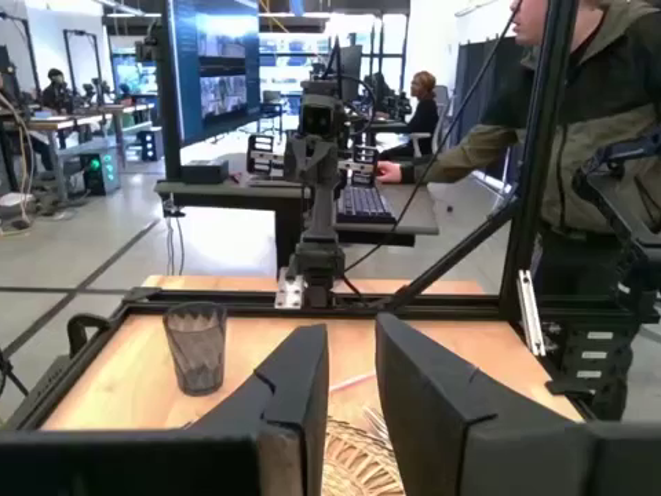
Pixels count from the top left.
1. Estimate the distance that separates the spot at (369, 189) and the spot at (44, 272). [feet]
8.2 feet
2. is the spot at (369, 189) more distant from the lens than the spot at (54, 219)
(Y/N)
N
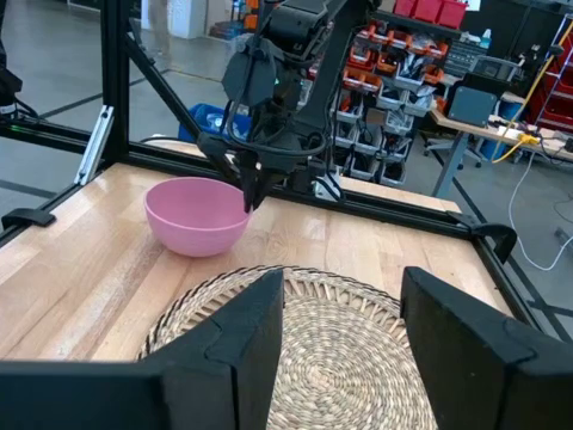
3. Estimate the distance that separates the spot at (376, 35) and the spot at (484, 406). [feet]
7.4 feet
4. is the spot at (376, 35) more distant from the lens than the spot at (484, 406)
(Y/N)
Y
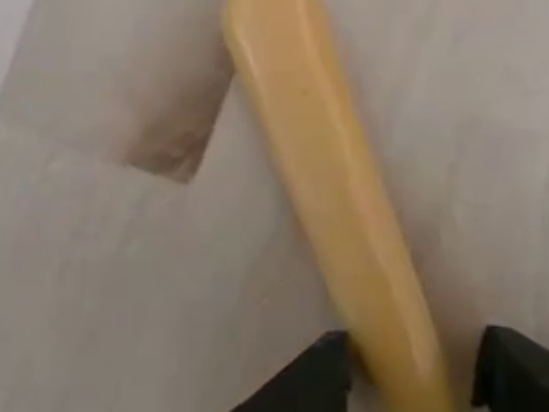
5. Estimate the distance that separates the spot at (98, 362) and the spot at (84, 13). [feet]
0.2 feet
